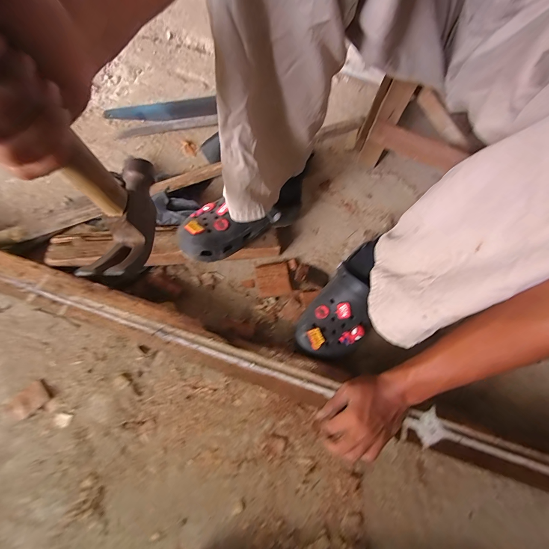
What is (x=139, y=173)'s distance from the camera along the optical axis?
0.286m

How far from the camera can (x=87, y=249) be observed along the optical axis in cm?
48.7

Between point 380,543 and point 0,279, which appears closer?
point 380,543

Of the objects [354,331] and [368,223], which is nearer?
[354,331]

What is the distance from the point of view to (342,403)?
419 mm

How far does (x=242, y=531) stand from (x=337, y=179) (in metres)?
0.649

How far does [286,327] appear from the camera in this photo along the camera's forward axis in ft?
1.712

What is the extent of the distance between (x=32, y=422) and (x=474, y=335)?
0.631 m

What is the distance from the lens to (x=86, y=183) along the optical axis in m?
0.211

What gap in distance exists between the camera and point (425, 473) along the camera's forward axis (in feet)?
1.507

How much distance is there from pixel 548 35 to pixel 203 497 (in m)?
0.615

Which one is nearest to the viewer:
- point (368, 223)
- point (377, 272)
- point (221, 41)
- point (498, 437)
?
point (221, 41)

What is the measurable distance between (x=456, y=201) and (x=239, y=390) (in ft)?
1.331

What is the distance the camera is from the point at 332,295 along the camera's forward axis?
487 millimetres

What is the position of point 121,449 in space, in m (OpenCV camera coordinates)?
(-0.235, 0.271, 0.446)

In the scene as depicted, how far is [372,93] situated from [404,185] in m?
0.267

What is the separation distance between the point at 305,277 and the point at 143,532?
0.460 meters

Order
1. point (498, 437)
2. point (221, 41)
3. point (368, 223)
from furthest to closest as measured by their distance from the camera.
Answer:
point (368, 223) → point (498, 437) → point (221, 41)

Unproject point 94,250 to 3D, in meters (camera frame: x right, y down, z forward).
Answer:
(-0.301, -0.040, 0.489)

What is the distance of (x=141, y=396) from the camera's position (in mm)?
474

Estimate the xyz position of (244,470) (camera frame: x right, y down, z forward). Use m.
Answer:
(-0.045, 0.303, 0.447)

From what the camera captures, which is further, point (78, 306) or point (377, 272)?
point (78, 306)

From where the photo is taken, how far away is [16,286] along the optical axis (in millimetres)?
467
